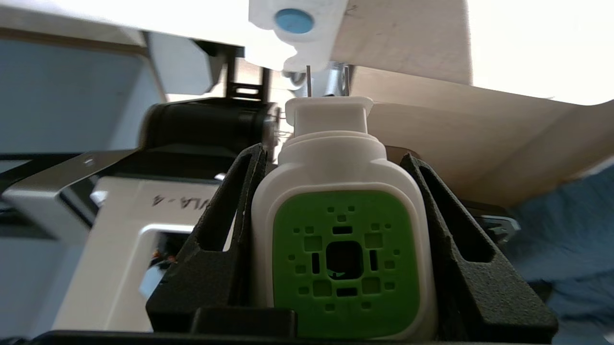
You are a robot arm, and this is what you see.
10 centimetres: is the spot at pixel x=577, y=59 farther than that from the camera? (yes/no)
Yes.
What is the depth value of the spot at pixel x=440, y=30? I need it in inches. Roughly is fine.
8
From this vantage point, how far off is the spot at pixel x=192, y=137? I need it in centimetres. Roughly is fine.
41
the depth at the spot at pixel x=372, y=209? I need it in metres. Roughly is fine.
0.08
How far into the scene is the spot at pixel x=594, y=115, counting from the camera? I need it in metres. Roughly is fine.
1.09
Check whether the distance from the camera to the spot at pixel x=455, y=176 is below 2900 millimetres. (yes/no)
Yes.
